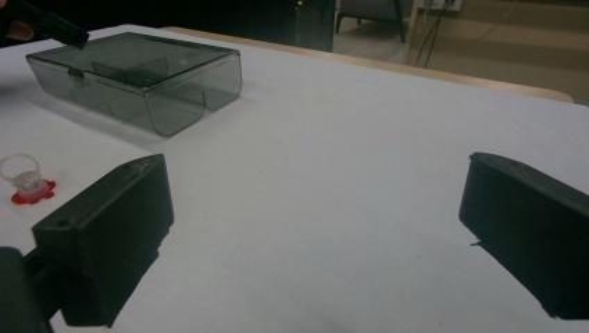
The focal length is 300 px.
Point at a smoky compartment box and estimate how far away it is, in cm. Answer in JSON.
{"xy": [195, 78], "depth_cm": 27.0}
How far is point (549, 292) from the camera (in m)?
0.07
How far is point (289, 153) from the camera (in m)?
0.25
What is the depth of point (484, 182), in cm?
8.3
